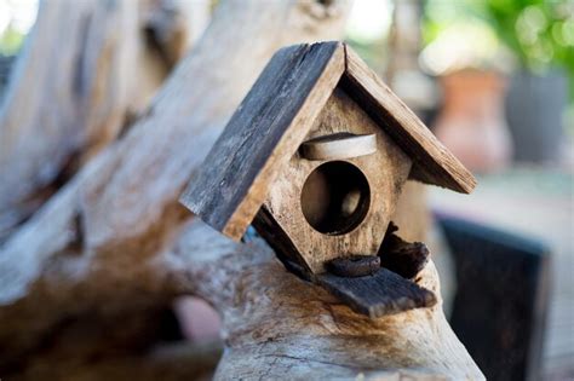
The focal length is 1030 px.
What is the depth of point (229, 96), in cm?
92.7
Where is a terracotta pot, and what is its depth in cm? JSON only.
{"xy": [475, 120], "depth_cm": 347.2}
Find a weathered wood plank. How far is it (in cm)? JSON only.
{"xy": [263, 134], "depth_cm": 63.2}
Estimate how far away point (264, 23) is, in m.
0.929
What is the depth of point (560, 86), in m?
3.786
